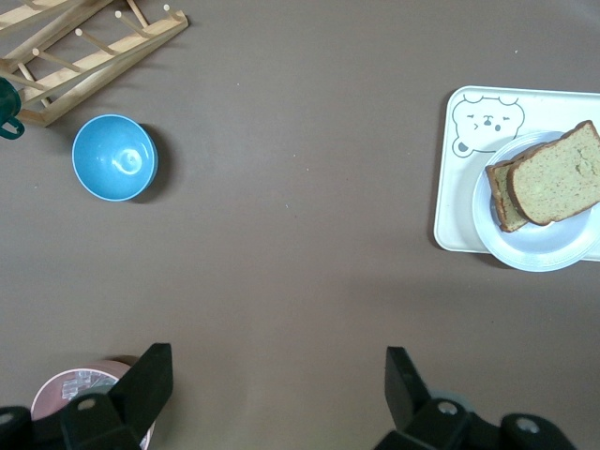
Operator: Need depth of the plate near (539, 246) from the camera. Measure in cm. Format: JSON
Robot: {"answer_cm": 60.0}
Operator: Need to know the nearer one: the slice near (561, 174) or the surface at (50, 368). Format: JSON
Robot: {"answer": "slice near (561, 174)"}
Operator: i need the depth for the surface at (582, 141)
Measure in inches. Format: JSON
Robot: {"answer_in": 20.1}
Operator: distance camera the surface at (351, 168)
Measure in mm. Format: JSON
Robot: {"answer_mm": 605}
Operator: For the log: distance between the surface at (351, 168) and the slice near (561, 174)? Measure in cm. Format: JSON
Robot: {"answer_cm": 30.4}
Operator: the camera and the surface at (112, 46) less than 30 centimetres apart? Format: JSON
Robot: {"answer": false}
